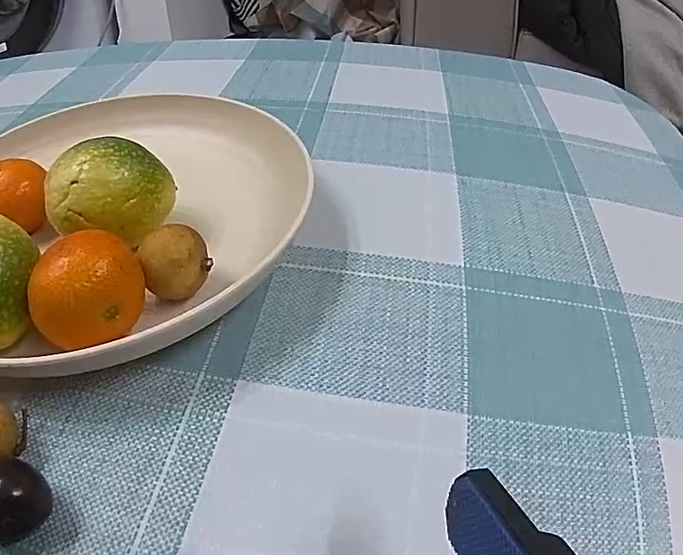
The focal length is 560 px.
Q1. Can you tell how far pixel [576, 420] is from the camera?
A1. It's about 0.187 m away.

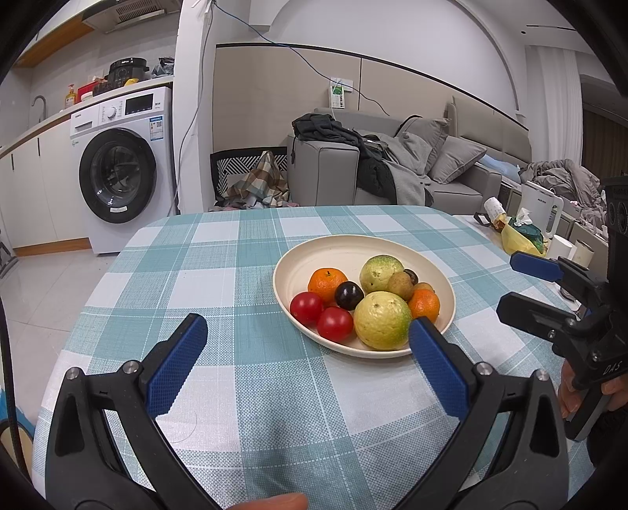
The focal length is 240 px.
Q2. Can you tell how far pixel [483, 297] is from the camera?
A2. It's about 0.290 m away.

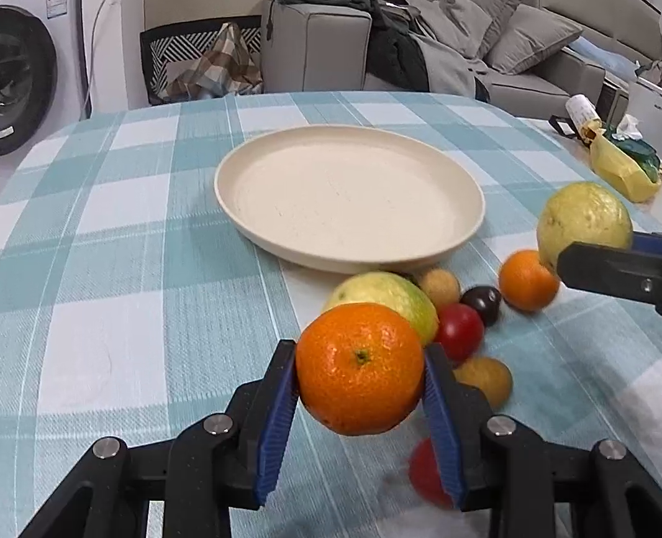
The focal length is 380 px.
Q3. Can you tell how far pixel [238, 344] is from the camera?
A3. It's about 0.222 m away.

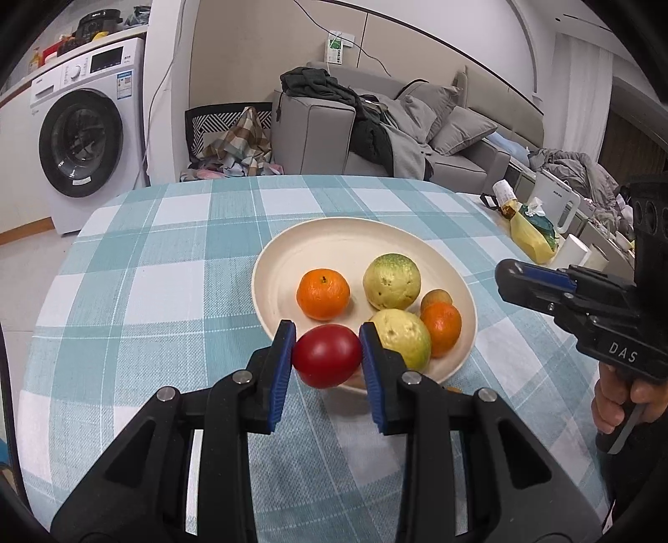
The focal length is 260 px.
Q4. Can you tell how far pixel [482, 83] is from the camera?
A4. It's about 1.859 m away.

